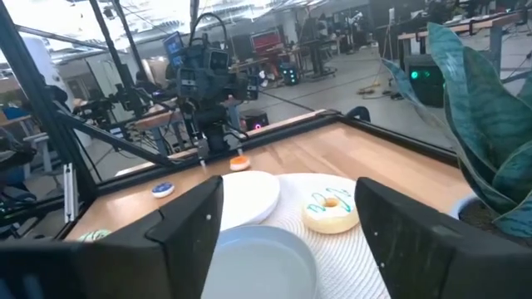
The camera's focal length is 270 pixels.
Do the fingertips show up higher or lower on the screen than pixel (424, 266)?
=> Higher.
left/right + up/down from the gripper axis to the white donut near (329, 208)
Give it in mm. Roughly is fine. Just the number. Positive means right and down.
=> (+76, +151)
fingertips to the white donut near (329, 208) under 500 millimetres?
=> Yes.
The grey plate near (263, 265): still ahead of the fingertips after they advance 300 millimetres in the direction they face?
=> No.
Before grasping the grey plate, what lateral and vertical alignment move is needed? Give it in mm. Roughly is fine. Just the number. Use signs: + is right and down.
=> (-14, +195)
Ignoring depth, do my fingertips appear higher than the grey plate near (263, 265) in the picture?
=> Yes.
